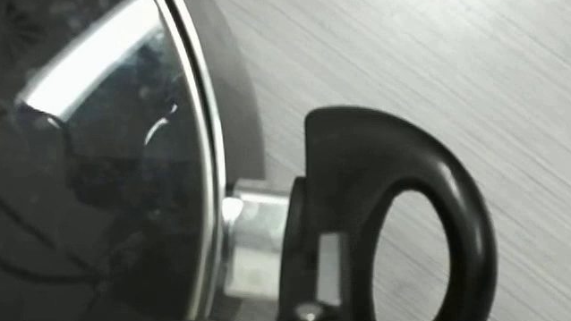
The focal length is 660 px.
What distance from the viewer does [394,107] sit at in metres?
0.28

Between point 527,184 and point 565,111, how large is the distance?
3.4cm

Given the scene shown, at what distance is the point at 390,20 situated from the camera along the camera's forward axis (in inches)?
11.03

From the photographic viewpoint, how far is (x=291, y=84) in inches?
11.42

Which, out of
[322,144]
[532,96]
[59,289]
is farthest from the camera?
[532,96]

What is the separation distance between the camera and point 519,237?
0.27 meters

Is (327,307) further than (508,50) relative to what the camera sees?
No

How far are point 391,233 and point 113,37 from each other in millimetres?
146

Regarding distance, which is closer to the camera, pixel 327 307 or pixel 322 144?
pixel 327 307

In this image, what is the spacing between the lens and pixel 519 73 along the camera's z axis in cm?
27.0

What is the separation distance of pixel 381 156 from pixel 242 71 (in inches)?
5.10

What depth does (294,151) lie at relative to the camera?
292mm

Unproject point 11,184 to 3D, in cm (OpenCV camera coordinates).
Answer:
(-7.9, 0.7, 19.8)

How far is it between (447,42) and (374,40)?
0.03m

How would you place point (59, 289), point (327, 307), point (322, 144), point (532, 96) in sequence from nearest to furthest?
point (327, 307) → point (322, 144) → point (59, 289) → point (532, 96)

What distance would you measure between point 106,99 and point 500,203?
0.17 meters

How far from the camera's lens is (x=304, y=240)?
0.16 m

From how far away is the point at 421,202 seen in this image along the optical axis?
280mm

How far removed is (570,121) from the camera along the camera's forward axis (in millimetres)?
267

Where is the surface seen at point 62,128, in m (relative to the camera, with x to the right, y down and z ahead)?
(-0.064, -0.009, 0.196)

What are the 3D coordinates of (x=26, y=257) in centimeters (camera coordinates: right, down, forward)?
(-7.5, 2.9, 19.9)

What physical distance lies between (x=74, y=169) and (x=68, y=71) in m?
0.03

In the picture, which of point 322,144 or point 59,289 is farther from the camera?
point 59,289
